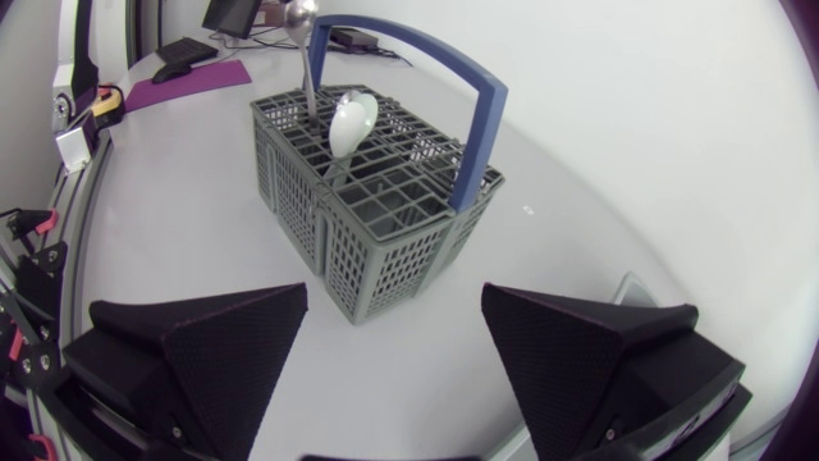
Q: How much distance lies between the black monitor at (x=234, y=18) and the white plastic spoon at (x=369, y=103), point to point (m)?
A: 0.960 meters.
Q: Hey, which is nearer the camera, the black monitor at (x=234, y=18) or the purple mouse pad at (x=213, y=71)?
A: The purple mouse pad.
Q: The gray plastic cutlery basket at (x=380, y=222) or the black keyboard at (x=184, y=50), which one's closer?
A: The gray plastic cutlery basket.
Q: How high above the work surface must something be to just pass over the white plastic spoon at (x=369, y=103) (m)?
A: 0.162 meters.
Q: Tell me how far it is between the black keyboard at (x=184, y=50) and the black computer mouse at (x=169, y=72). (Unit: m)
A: 0.292 meters.
